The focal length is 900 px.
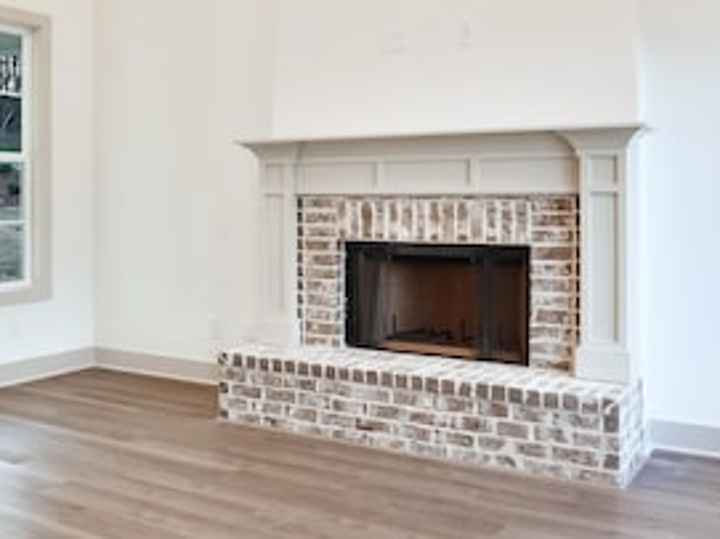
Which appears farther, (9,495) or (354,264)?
(354,264)

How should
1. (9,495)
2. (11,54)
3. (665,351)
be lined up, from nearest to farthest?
(9,495)
(665,351)
(11,54)

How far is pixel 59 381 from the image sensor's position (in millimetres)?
5637

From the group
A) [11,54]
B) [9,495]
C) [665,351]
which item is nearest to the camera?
[9,495]

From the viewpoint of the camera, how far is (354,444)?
173 inches

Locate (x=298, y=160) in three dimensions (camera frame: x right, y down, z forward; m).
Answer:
(-0.34, -0.59, 4.83)

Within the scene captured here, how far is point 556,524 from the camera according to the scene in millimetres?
3445

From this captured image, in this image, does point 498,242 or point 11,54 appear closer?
point 498,242

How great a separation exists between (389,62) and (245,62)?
1.14 meters

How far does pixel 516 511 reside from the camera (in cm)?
357

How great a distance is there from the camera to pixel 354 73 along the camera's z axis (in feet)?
15.1

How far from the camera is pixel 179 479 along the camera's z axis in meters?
3.80

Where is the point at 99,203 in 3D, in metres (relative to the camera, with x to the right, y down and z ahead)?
(-1.77, -0.45, 5.97)

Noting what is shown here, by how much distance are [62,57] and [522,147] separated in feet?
10.5

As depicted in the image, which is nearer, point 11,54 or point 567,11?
point 567,11

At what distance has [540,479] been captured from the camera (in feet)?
13.0

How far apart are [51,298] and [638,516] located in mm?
3823

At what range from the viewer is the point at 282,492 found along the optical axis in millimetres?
3688

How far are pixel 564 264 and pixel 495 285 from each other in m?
0.42

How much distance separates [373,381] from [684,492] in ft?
4.45

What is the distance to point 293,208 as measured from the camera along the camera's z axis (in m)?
4.88

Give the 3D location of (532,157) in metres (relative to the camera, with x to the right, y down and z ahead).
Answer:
(0.80, -0.53, 4.28)

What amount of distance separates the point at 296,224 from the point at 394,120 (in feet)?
2.67
